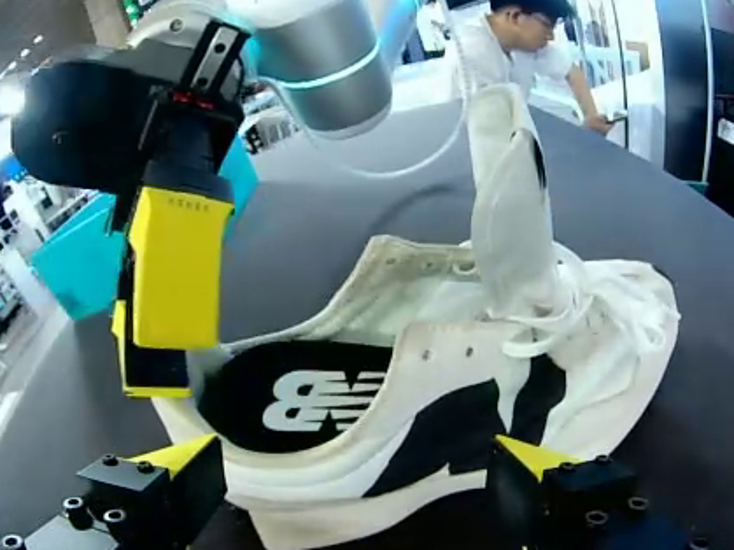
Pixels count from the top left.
Question: Depth estimate for the insole at (293, 400), please.
Answer: Approximately 156mm.

Question: does the point at (424, 35) exceed 6000mm in distance from the camera
(yes/no)
Answer: No

Question: Relative to the point at (163, 500), how far back does the point at (300, 533) sit?
Answer: About 94mm.

Question: How far back from the lens is the point at (423, 517)?
Answer: It's about 160mm away.

